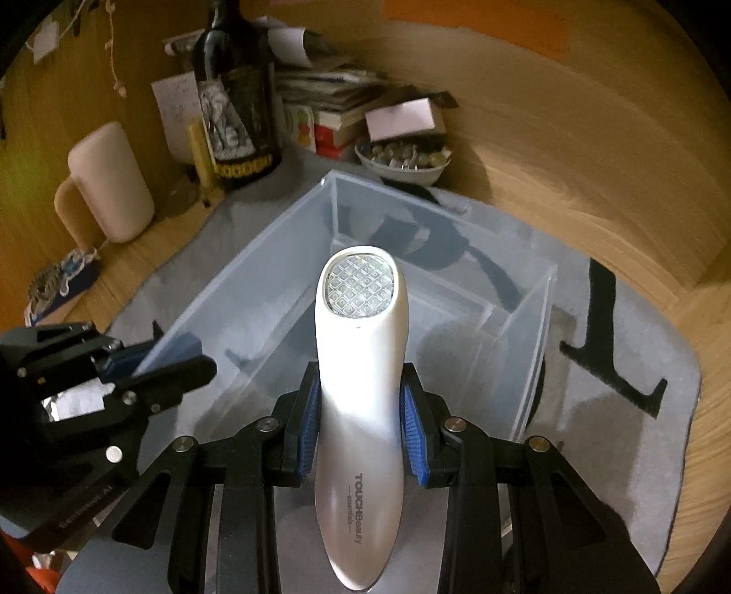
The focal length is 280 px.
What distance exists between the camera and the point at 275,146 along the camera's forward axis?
10.10 inches

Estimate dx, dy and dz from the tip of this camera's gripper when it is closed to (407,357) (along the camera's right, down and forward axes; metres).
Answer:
(0.033, 0.001, 0.060)

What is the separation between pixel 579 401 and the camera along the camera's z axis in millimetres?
165

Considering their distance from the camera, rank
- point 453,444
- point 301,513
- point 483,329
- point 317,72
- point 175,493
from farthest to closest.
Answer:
point 317,72 > point 483,329 > point 301,513 > point 453,444 > point 175,493

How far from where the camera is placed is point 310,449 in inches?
3.24

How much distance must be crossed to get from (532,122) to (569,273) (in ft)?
0.57

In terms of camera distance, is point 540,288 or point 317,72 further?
point 317,72

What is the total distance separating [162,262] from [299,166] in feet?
0.61

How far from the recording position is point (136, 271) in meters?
0.25

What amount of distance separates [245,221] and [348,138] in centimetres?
14.4

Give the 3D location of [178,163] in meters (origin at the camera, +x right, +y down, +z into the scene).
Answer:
(-0.279, -0.217, 0.334)

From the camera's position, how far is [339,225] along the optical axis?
214mm

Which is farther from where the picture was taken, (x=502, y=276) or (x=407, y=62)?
(x=407, y=62)

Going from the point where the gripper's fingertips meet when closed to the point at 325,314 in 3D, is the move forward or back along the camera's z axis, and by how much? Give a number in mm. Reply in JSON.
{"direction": "back", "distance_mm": 23}

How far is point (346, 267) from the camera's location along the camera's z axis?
0.12m

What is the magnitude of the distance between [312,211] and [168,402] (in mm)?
143

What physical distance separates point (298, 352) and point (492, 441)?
0.14 meters

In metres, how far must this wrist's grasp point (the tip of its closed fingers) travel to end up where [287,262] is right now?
0.10

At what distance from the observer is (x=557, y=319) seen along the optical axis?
0.21 m

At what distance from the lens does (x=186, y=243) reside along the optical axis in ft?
0.82

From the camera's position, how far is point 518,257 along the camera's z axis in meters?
0.15

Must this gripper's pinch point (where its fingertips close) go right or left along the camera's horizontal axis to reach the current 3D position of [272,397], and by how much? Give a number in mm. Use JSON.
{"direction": "left", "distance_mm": 57}

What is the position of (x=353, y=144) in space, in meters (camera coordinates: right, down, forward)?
(-0.005, -0.177, 0.280)

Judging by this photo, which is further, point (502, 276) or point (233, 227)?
point (233, 227)

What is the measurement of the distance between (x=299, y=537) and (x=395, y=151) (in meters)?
0.34

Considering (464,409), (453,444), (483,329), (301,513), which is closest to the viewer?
(453,444)

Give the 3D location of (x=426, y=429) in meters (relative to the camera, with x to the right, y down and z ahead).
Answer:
(0.020, 0.038, 0.077)
